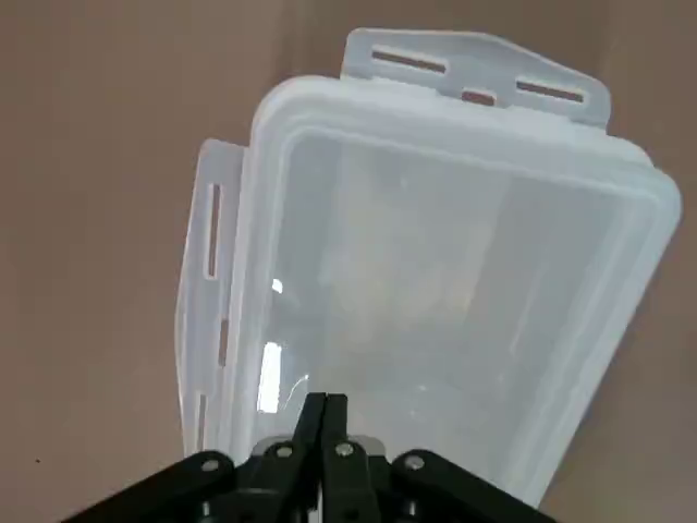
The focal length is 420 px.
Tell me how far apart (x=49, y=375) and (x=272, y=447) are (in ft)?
0.961

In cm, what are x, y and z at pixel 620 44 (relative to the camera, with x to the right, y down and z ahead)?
(15.3, -12.4, 23.6)

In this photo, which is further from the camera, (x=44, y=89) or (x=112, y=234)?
(x=112, y=234)

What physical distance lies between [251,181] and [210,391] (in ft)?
0.712

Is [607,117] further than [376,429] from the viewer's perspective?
No

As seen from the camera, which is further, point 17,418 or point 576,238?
point 17,418

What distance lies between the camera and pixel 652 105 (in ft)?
0.816

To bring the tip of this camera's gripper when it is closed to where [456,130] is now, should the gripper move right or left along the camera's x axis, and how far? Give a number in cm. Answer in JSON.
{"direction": "right", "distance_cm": 4.8}

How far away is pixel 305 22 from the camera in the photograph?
230 mm

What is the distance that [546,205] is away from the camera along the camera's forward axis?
0.781 ft

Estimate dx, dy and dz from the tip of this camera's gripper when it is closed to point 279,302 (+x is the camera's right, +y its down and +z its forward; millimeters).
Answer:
(-35, -31, 105)

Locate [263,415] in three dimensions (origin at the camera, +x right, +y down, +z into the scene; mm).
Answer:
(-59, 104, 287)

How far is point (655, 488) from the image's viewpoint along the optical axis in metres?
0.367

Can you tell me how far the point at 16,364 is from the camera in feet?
1.019

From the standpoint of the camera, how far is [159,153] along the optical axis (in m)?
0.255

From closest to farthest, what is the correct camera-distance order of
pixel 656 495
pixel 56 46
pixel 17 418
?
pixel 56 46 < pixel 17 418 < pixel 656 495

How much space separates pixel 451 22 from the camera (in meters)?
0.231

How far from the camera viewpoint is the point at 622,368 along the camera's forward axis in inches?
12.57

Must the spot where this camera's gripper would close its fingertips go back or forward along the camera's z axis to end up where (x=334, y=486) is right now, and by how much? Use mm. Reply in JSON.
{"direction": "back", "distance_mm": 66}

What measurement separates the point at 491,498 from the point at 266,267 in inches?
5.16

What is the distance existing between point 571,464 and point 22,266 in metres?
0.448

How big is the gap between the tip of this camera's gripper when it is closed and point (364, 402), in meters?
0.146

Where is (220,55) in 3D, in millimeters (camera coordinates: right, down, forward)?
(-73, -117, 236)

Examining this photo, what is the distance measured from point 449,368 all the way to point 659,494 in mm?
255

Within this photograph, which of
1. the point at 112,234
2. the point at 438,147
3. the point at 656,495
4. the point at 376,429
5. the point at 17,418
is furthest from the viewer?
the point at 656,495

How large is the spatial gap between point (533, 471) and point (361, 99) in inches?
9.70

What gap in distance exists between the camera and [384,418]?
29.8cm
